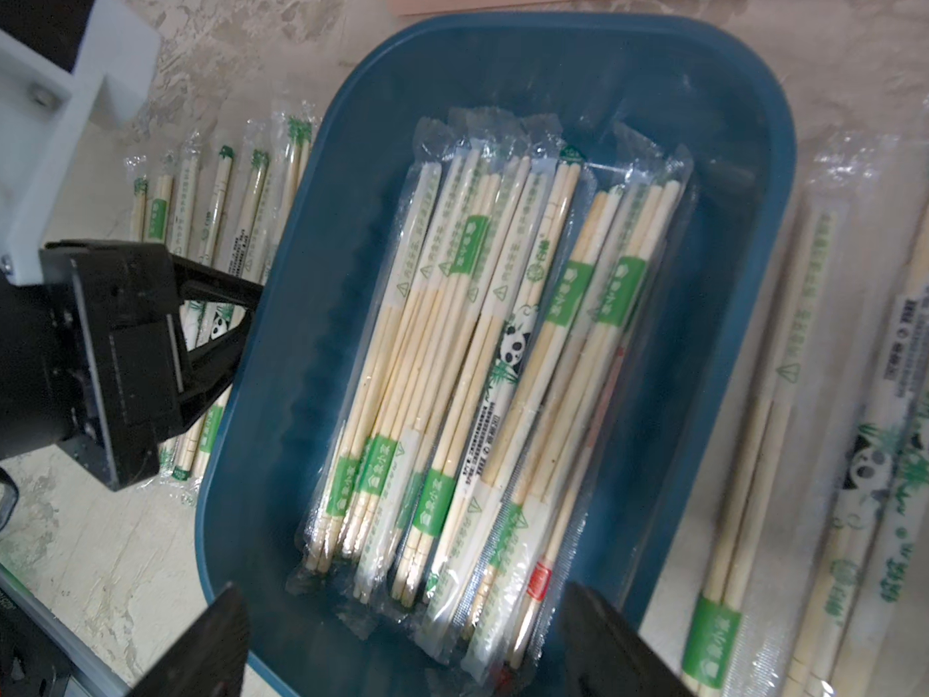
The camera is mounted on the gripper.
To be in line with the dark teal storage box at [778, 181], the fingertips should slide 10 centimeters to the right.
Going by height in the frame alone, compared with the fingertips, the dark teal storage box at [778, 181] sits higher.
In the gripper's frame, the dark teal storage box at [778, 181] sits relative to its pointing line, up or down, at 8 centimeters up.
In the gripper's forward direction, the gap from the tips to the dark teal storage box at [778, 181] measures 7 centimeters.
